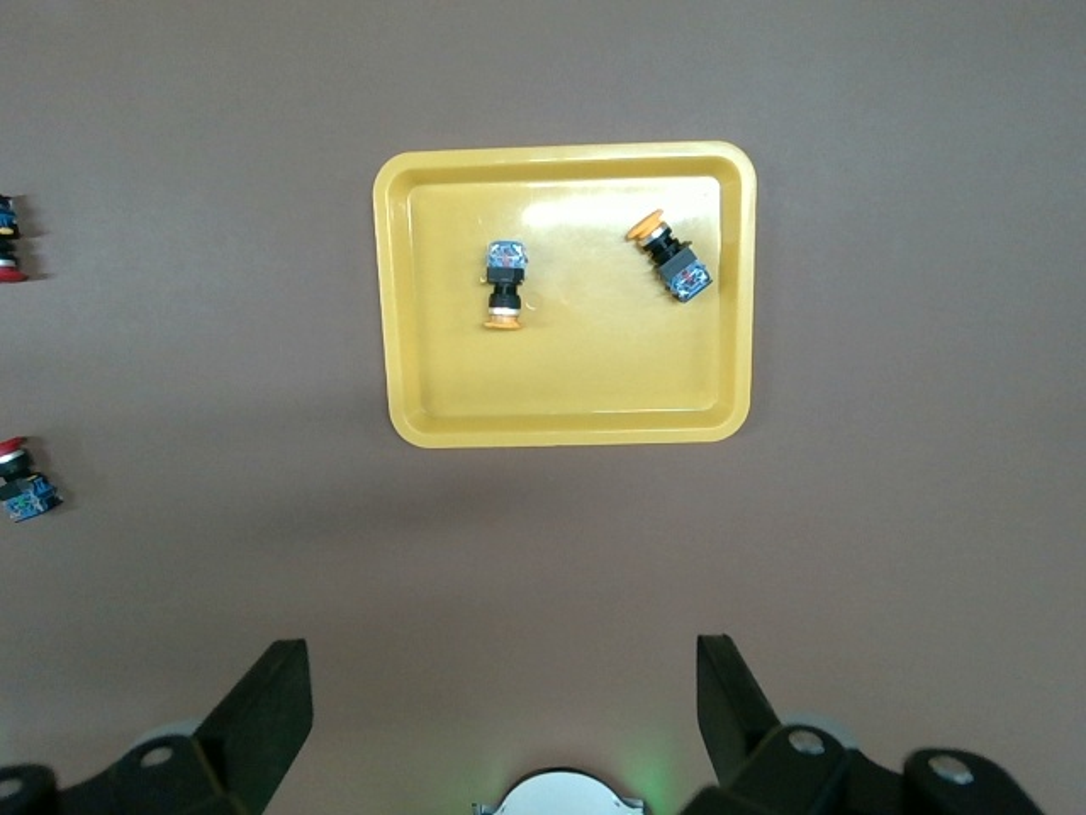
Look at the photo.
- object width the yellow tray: 33.3 cm
